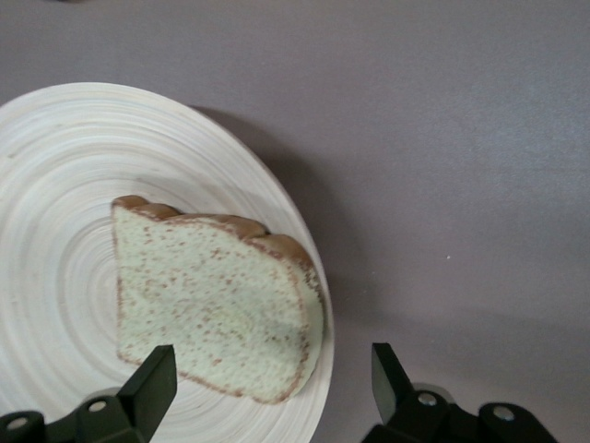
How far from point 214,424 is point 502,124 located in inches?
10.59

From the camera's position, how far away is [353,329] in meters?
0.24

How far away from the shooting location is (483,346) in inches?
8.90

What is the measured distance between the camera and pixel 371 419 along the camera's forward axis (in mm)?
251

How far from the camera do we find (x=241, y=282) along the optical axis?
20.3cm

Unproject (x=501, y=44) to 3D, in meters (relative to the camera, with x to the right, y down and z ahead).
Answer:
(0.114, -0.099, 0.196)

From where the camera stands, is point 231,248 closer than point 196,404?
Yes

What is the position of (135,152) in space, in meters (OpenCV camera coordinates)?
(-0.099, -0.043, 0.216)

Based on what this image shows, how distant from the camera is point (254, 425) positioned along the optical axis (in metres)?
0.24

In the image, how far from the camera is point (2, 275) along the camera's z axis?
0.868 ft

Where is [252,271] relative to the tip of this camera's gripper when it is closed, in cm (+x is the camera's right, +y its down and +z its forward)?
(-1.4, -3.3, 3.5)

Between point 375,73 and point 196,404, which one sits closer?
point 375,73

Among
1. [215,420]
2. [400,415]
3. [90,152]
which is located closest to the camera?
[400,415]

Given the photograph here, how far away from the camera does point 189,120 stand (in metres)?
0.20

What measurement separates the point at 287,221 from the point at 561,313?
0.17 m

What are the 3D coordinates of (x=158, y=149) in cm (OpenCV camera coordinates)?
(-8.3, -4.3, 21.2)

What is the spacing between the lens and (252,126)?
233 mm

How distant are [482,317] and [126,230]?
227 mm

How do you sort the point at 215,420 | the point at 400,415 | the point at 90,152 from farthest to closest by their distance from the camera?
1. the point at 215,420
2. the point at 90,152
3. the point at 400,415

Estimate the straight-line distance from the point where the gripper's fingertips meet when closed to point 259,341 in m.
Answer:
0.05

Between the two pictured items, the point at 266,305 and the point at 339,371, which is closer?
the point at 266,305

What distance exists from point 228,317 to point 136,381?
0.09 meters

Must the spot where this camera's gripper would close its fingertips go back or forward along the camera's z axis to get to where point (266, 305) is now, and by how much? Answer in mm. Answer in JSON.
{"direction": "forward", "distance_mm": 37}

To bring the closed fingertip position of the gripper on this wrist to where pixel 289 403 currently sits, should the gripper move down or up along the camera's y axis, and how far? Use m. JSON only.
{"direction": "down", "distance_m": 0.053}

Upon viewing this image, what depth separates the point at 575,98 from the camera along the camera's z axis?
19.4cm

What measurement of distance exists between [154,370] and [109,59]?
217mm

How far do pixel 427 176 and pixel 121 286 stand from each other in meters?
0.20
